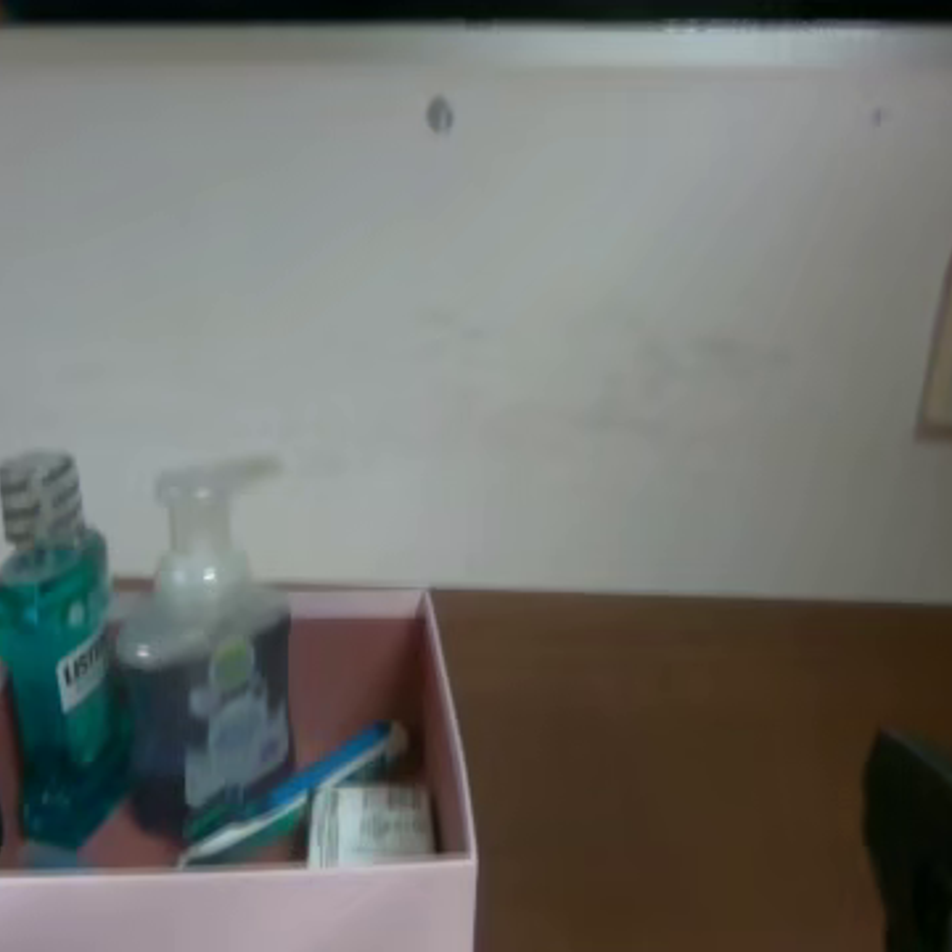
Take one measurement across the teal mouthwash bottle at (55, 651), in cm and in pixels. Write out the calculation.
Actual size ~ 17.4 cm
Edge pixels: (33, 452), (77, 844)
Size in the image = sqrt((77 - 33)**2 + (844 - 452)**2) = 394 px
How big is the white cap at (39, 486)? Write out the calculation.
Actual size ~ 3.7 cm
Edge pixels: (35, 452), (45, 539)
Size in the image = sqrt((45 - 35)**2 + (539 - 452)**2) = 88 px
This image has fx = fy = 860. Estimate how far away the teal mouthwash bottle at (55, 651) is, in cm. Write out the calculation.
Depth = focal length * actual size / size in the image = 860 * 17.4 / 394 = 38.0 cm
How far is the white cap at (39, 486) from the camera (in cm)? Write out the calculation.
Depth = focal length * actual size / size in the image = 860 * 3.7 / 88 = 36.2 cm
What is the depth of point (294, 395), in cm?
62.4
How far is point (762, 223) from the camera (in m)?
0.565
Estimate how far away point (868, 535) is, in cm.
62.7
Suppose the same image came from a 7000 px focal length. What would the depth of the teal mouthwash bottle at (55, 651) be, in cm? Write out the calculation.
Depth = focal length * actual size / size in the image = 7000 * 17.4 / 394 = 309.1 cm
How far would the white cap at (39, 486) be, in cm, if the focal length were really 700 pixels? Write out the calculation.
Depth = focal length * actual size / size in the image = 700 * 3.7 / 88 = 29.4 cm
